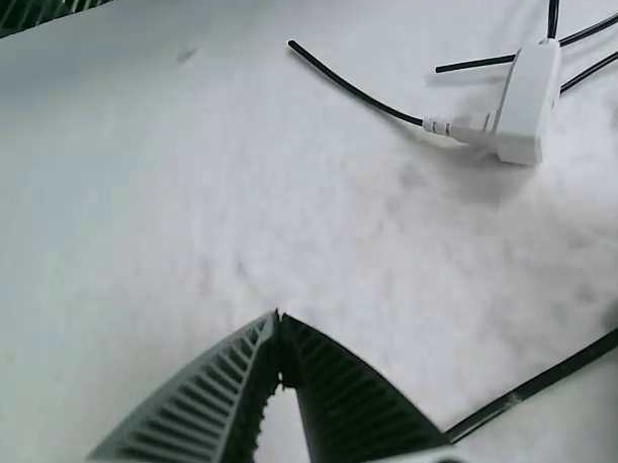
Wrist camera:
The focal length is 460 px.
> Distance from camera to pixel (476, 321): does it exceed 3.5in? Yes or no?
Yes
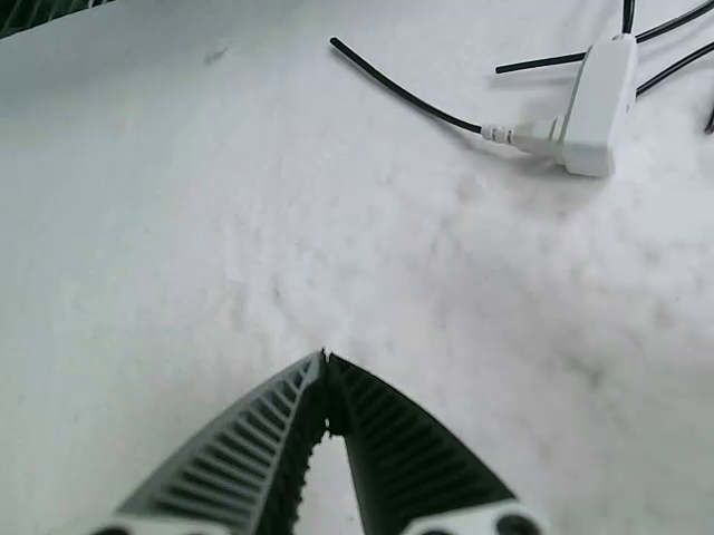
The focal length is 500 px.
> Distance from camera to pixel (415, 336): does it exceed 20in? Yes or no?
No
